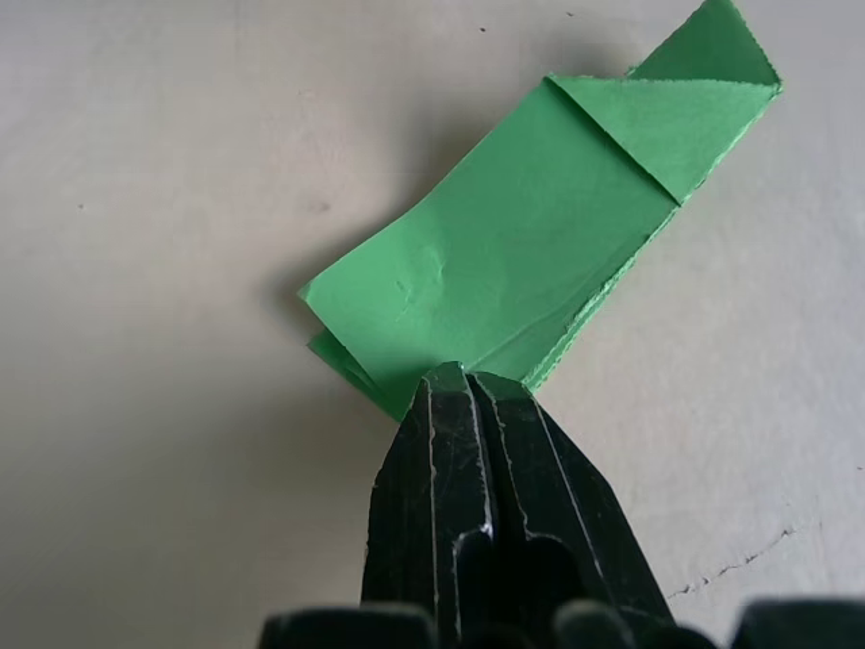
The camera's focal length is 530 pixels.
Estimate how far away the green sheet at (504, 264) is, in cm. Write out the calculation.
Real size ≈ 11.6 cm
Edge pixels: (361, 389), (757, 45)
Apparent size = √((757 − 361)² + (389 − 45)²) = 525 px
Distance from the camera = focal length × real size / apparent size = 530 × 11.6 / 525 = 11.7 cm
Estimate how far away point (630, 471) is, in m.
0.111
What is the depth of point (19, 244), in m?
0.105
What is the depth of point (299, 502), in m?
0.094
